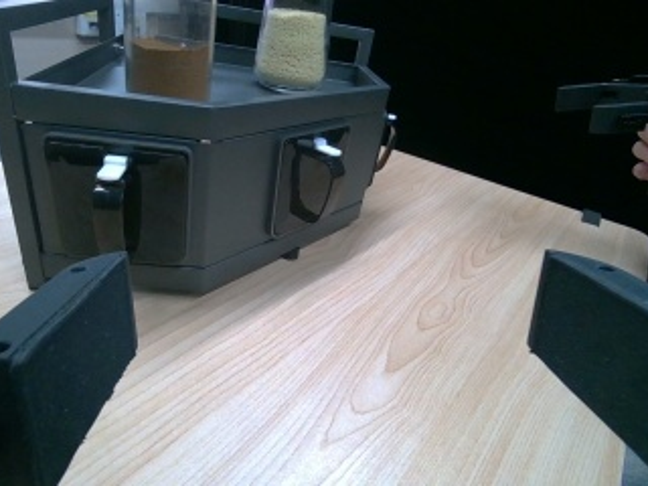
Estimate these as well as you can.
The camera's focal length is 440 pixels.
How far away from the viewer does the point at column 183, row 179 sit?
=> 0.306 metres
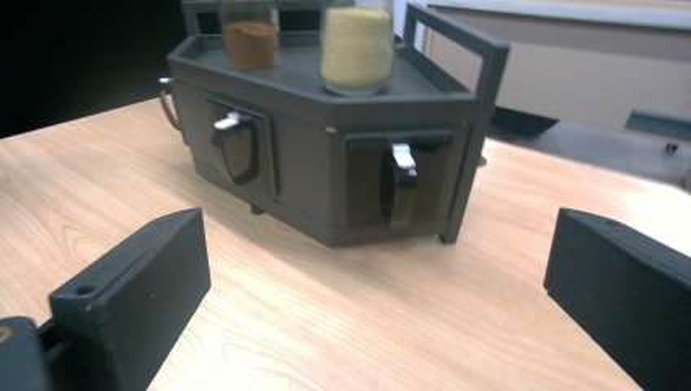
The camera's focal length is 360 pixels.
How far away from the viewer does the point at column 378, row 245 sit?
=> 0.387 metres
